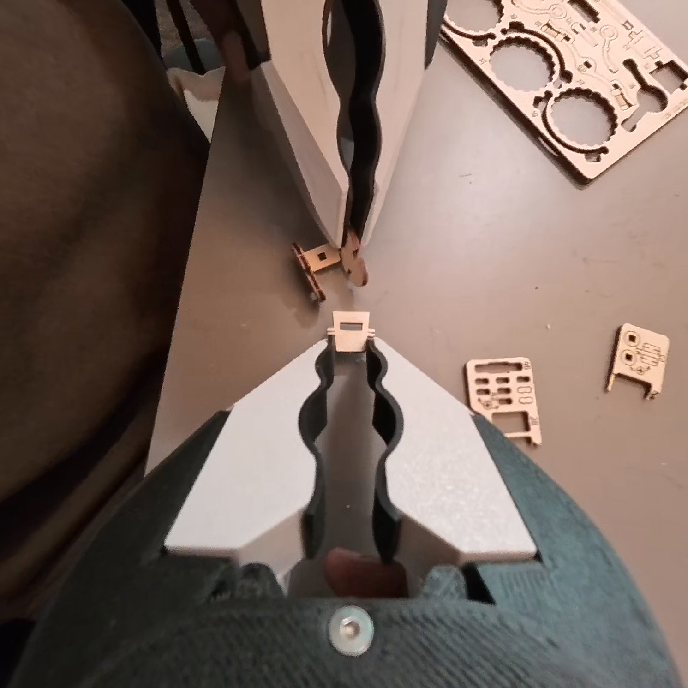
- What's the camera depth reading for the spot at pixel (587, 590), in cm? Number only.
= 5.4
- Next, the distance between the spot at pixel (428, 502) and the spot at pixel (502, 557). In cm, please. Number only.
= 1.5
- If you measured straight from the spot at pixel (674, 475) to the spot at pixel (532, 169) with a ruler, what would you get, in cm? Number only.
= 15.3
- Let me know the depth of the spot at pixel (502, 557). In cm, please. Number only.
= 6.0
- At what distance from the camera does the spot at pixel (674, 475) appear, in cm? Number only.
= 15.1
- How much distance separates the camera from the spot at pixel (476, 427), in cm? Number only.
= 8.8
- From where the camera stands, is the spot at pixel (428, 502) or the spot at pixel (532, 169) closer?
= spot at pixel (428, 502)
